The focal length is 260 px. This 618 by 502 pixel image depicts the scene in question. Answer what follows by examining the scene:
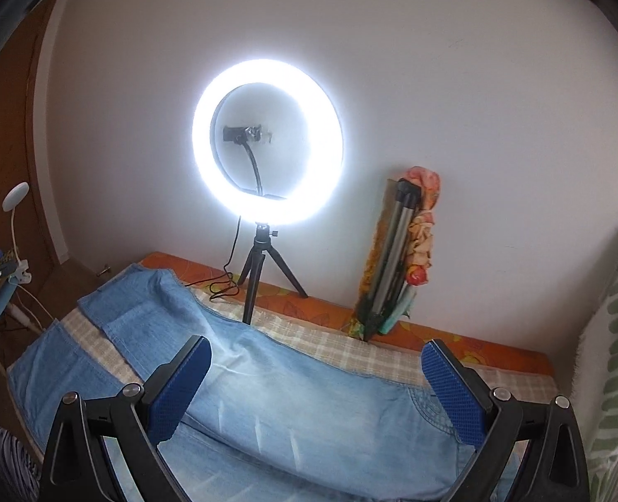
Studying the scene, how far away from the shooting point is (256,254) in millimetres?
459

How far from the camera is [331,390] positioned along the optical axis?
0.371m

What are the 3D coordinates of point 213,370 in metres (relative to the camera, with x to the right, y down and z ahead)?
(-0.164, 0.200, 0.381)

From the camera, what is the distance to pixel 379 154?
1.273ft

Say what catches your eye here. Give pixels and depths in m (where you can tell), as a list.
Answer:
- pillow (614,361)
- pants (295,394): 0.360 m
- small tripod (259,246): 0.456 m

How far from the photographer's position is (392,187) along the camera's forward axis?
0.390 meters

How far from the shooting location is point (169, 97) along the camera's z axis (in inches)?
16.62

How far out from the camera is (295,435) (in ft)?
0.979

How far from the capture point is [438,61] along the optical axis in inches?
10.93

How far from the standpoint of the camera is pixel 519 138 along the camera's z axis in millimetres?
286

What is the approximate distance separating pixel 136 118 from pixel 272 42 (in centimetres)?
39.7

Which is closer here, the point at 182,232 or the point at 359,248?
the point at 359,248

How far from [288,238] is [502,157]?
0.432 metres

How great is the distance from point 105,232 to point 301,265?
79.6 centimetres

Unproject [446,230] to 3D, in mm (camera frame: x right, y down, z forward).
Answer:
(243, -38, 407)

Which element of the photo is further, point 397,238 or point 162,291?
point 162,291

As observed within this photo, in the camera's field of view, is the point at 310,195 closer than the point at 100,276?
Yes

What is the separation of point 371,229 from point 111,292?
2.065ft
